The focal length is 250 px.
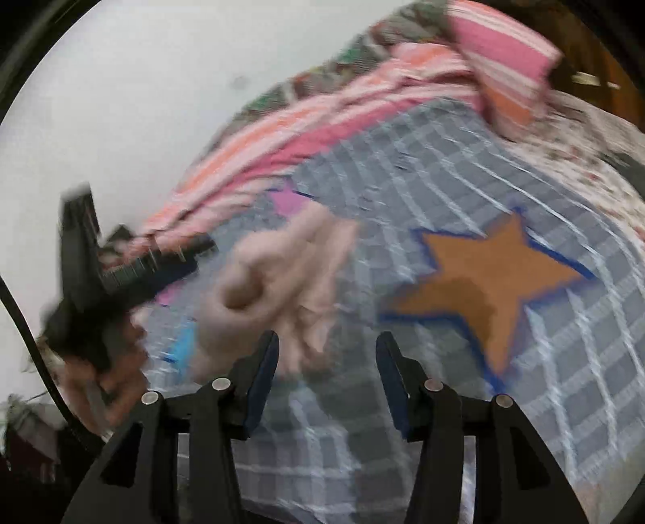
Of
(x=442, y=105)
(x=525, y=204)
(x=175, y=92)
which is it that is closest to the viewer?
(x=525, y=204)

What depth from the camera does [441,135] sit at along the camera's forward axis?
0.365 meters

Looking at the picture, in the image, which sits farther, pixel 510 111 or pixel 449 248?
pixel 510 111

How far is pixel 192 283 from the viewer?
56.9 cm

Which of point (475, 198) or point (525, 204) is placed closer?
point (525, 204)

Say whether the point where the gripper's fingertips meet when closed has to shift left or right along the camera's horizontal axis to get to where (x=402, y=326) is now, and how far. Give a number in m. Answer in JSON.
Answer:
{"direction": "right", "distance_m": 0.057}

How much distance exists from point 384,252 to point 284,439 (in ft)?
0.691

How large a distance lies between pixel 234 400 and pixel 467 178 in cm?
35.4

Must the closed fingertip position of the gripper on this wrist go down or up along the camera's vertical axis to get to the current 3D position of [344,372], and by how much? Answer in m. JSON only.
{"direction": "down", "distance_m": 0.041}

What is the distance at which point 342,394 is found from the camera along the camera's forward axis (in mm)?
181

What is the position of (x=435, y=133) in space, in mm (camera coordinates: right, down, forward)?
(197, -259, 371)

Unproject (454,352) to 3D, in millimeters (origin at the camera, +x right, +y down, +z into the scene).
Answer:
(91, 56, 155)

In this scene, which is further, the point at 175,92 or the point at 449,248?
the point at 175,92

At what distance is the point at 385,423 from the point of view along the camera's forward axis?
0.155 metres

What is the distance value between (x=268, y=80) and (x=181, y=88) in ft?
1.128

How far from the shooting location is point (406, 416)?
0.067 meters

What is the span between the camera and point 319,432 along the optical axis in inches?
6.97

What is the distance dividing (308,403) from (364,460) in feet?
0.226

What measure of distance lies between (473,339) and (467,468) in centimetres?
9.1

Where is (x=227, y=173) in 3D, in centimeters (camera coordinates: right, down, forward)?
(-24.6, -25.2, 54.5)

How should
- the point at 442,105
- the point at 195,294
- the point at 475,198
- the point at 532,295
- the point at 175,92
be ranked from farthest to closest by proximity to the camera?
the point at 175,92
the point at 195,294
the point at 442,105
the point at 475,198
the point at 532,295

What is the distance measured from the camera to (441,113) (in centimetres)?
35.2

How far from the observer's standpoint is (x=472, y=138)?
315 millimetres

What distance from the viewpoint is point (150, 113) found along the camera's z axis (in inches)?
24.77

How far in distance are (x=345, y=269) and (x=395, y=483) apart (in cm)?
20.9

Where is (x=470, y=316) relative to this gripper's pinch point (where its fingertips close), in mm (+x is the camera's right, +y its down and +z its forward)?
(104, -6, 31)

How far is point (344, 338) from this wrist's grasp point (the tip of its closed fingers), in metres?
0.078
